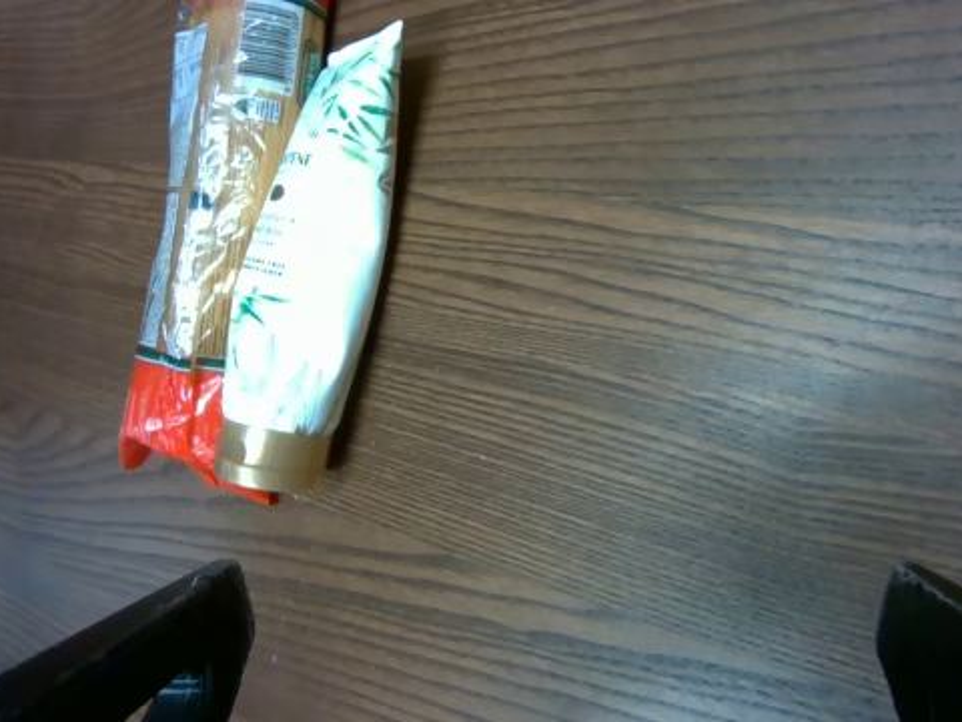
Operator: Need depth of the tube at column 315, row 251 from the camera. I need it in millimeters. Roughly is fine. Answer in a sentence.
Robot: That's 285 mm.
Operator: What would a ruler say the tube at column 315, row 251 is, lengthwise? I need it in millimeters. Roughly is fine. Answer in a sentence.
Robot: I make the tube at column 315, row 251 about 204 mm.
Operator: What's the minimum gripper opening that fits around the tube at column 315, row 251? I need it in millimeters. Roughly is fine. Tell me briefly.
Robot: 57 mm, roughly.
